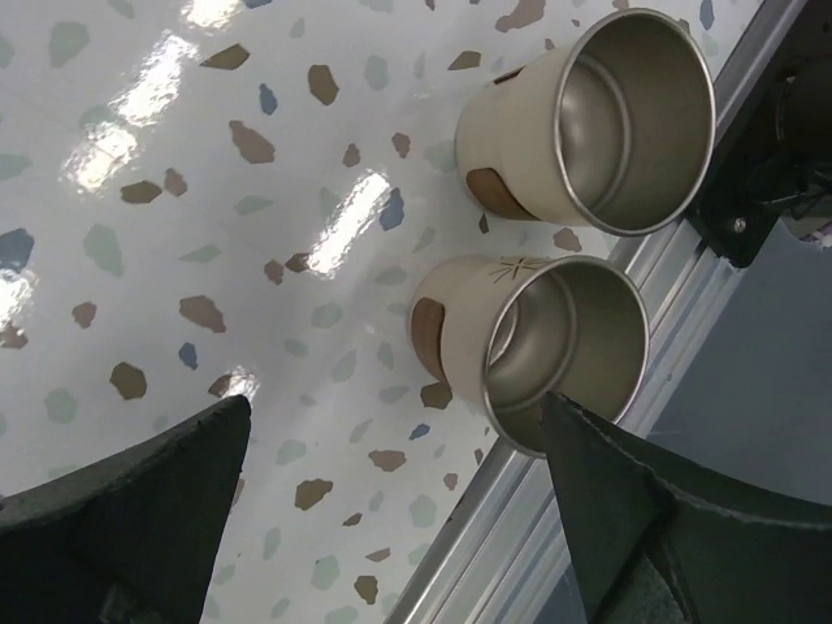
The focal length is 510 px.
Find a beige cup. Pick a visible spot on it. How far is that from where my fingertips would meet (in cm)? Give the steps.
Where the fingertips would meet: pixel (396, 400), depth ~ 14.8 cm
Beige cup: pixel (576, 319), depth ~ 23.2 cm
Ahead = object depth - fingertip depth = 23.2 - 14.8 = 8.4 cm
Right of the fingertips ~ 7.8 cm
Down from the fingertips ~ -2.3 cm
Distance = sqrt(ahead**2 + right**2 + down**2) = sqrt(8.4**2 + 7.8**2 + (-2.3)**2) = 11.7 cm
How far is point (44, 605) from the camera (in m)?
0.065
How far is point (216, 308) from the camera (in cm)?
21.2
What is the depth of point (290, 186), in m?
0.215
